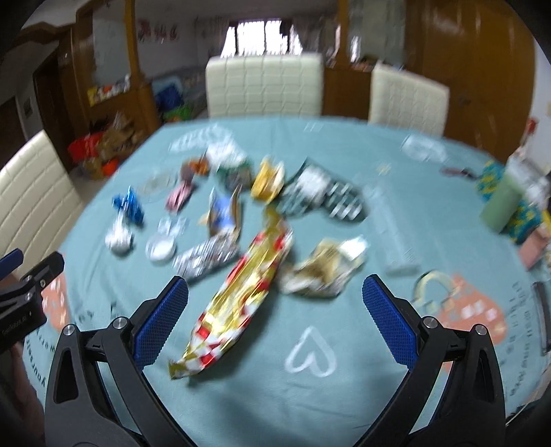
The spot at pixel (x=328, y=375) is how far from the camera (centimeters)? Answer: 14.7
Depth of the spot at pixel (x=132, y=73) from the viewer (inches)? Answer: 57.1
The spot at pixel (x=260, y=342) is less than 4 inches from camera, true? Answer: No
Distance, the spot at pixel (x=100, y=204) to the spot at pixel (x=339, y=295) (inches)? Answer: 17.8
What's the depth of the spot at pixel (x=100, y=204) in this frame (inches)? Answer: 12.6
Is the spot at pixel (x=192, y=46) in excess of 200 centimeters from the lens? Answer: Yes
